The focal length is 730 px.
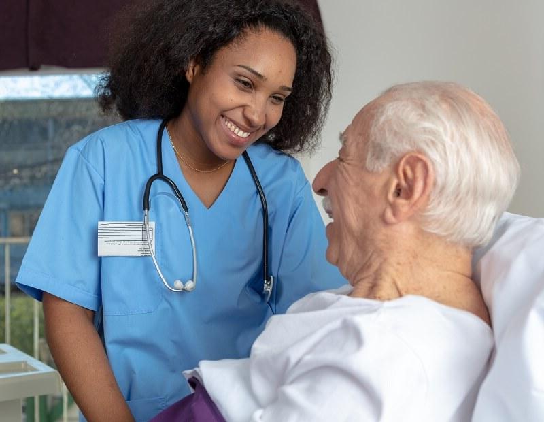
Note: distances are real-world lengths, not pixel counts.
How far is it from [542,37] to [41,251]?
6.32 feet

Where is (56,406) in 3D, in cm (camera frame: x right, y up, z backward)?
(-106, -96, -358)

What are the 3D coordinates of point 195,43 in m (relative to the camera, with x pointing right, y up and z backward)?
(-0.15, 0.34, -1.46)

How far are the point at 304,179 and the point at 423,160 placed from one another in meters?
0.65

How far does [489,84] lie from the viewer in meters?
2.72

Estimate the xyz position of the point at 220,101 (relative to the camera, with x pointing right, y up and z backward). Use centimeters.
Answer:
(-10, 21, -141)

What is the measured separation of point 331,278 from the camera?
1545mm

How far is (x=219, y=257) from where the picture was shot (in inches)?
57.5

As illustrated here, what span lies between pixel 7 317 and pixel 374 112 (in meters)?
2.92

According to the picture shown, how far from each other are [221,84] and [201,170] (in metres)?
0.20

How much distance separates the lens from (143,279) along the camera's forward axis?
4.55ft

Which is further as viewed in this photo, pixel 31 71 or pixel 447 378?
pixel 31 71

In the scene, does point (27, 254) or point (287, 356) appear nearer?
point (287, 356)

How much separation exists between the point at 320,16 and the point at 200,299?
184cm

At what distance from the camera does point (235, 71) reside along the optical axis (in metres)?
1.40

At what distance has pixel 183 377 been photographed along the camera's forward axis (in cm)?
137

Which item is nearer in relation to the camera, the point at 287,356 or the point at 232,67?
the point at 287,356

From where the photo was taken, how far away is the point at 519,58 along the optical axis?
261 centimetres

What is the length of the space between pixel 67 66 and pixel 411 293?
2383 mm

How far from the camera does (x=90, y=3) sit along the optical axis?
9.66 ft

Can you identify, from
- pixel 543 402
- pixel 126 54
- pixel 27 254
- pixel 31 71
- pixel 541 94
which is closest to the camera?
pixel 543 402

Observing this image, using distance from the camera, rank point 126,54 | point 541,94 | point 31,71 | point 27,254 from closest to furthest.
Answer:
point 27,254, point 126,54, point 541,94, point 31,71

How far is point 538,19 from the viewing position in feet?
8.32
